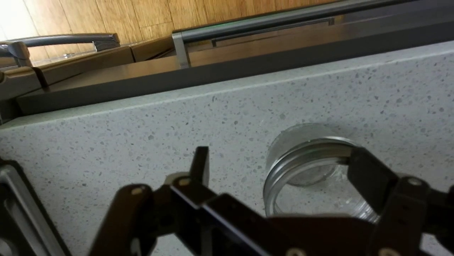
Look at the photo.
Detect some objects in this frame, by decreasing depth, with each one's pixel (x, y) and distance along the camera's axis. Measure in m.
1. black gas stove: [26, 228]; 0.253 m
2. clear glass jar: [306, 166]; 0.174 m

